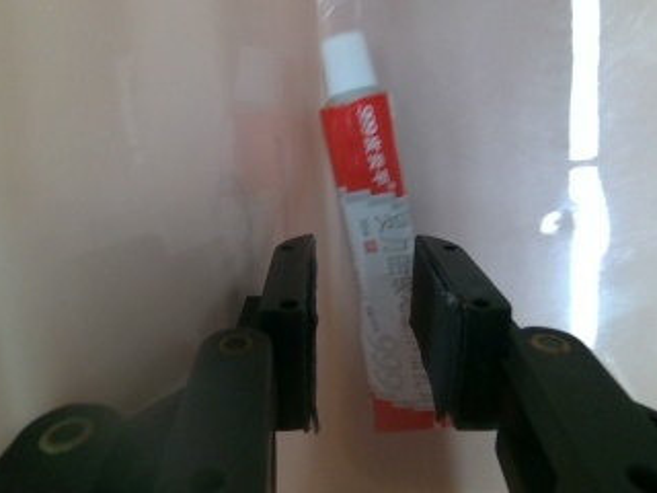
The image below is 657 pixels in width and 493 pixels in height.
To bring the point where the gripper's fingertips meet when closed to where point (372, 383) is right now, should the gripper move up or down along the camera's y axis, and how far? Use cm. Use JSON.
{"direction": "down", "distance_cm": 3.9}

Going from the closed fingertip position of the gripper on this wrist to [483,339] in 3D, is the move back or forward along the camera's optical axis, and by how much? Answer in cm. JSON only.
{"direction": "back", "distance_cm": 3.8}

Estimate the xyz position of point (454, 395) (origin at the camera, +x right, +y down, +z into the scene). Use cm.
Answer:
(2.2, 2.6, 7.7)

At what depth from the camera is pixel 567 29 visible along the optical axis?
123 mm

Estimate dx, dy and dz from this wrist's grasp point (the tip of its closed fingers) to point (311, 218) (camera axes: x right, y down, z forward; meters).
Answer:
(-0.014, -0.018, 0.037)

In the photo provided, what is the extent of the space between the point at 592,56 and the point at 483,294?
0.291 feet

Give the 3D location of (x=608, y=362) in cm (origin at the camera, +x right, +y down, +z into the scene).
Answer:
(8.8, 3.6, 13.9)

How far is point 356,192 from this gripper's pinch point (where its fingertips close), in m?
0.03

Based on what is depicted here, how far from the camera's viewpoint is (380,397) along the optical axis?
0.508 ft

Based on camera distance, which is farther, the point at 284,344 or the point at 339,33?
the point at 339,33

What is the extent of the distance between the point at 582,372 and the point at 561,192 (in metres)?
0.08

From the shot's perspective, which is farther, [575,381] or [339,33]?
[339,33]

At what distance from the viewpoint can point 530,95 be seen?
12.9cm

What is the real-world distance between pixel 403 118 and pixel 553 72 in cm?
4.3

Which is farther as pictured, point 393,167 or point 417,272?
point 393,167

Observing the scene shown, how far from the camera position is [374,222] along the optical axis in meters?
0.13

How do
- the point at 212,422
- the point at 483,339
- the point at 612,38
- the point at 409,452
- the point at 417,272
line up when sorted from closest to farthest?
the point at 212,422
the point at 483,339
the point at 417,272
the point at 612,38
the point at 409,452

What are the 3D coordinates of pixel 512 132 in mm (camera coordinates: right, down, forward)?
(55, -34, 133)

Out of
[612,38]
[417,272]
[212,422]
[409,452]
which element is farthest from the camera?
[409,452]

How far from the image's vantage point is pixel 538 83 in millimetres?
128

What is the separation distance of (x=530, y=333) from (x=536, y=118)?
0.267 ft

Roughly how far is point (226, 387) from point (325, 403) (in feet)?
0.38

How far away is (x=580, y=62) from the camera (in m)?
0.12

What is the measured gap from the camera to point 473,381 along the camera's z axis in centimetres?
7.6

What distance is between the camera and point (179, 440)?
0.164 feet

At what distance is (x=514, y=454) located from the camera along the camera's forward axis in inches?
2.66

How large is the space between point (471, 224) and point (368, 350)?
2.13 inches
